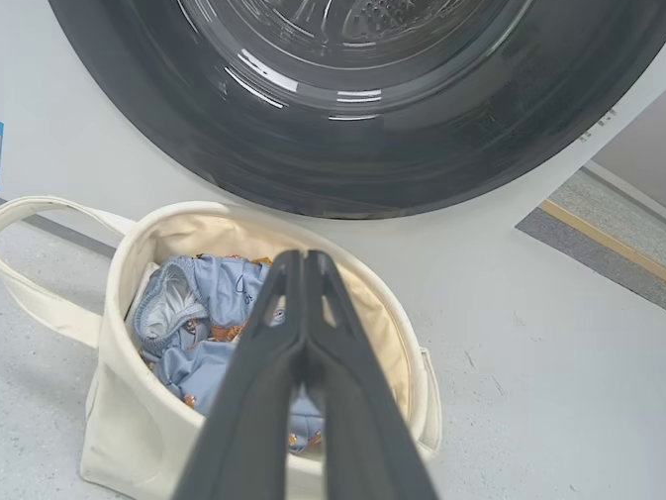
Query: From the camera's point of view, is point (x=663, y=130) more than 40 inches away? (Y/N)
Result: Y
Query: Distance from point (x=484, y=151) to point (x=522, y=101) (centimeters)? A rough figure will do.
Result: The distance is about 5 centimeters.
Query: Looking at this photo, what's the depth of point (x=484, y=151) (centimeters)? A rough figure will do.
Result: It's roughly 42 centimeters from the lens.
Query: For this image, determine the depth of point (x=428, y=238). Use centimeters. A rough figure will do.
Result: Point (x=428, y=238) sits about 56 centimeters away.
